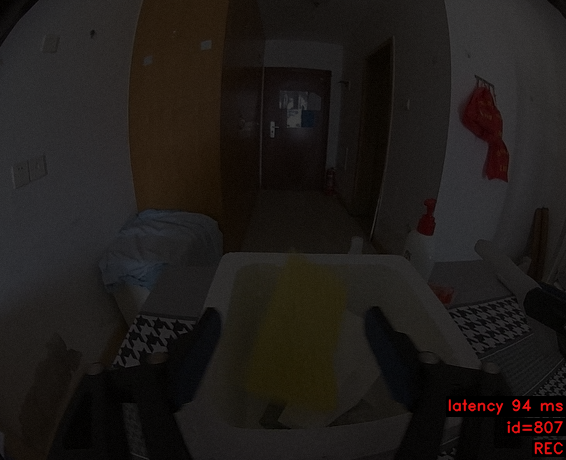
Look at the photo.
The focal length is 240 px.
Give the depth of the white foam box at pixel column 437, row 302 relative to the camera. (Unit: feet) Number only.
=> 0.5
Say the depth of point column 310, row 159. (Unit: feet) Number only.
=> 12.0
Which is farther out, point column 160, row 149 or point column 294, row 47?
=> point column 294, row 47
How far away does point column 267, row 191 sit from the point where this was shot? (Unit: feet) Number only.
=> 12.3
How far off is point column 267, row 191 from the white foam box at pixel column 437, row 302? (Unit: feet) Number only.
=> 12.1
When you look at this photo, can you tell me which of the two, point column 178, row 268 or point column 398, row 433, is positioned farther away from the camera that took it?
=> point column 178, row 268
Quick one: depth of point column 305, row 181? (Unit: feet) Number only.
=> 12.4
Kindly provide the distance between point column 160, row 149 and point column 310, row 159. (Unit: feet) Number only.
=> 9.1
